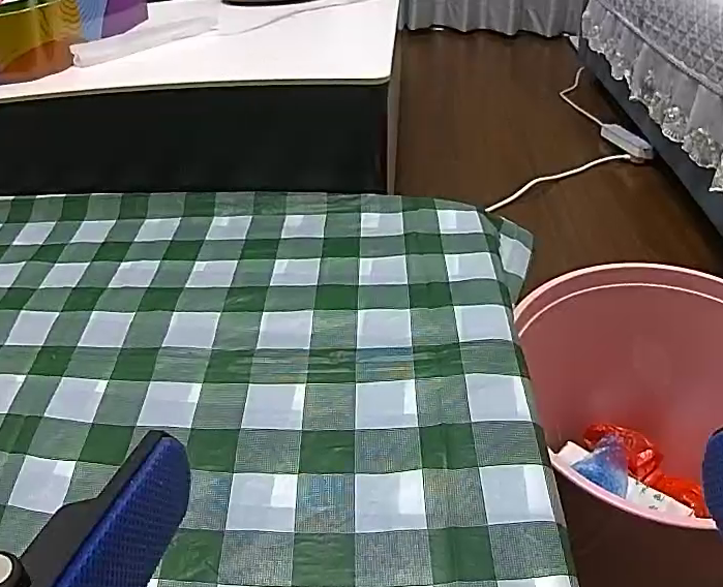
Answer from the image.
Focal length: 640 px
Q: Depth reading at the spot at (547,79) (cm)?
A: 173.5 centimeters.
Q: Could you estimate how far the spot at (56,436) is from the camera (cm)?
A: 30.6 centimeters.
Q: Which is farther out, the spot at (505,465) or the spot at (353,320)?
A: The spot at (353,320).
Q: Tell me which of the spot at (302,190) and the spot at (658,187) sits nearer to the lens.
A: The spot at (302,190).
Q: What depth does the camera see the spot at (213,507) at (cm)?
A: 27.4 centimeters.
